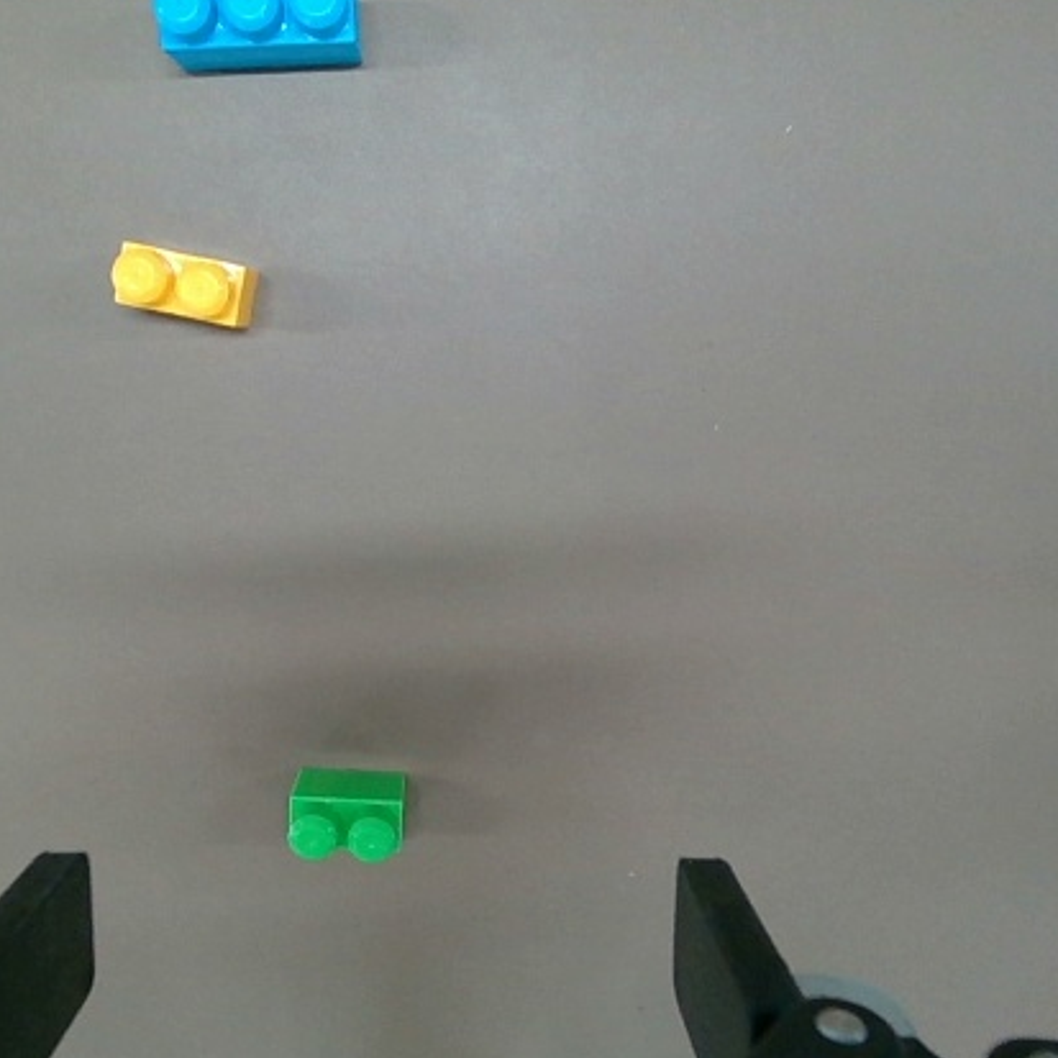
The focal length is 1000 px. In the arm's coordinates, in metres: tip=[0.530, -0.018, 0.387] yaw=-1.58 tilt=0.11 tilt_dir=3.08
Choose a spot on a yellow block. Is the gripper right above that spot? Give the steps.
Yellow block: at (172, 283)
Going straight down, the gripper lands at: (436, 475)
Error right in the picture: about -0.126 m
Error up in the picture: about 0.107 m
Picture right, in the arm's axes = (cos(yaw), sin(yaw)) = (cos(-1.58), sin(-1.58)) = (-0.009, -1.000)
Picture up, in the arm's axes = (-sin(yaw), cos(yaw)) = (1.000, -0.009)
Move = error right * picture right + error up * picture up = -0.126 * (-0.009, -1.000) + 0.107 * (1.000, -0.009) = (0.108, 0.125) m
Goal = tip + move = (0.530, -0.018) + (0.108, 0.125) = (0.638, 0.107) m
Length of the move = sqrt(0.108^2 + 0.125^2) = 0.165 m
Lined up (within 0.02 m)? 0.165 >= 0.02, so no
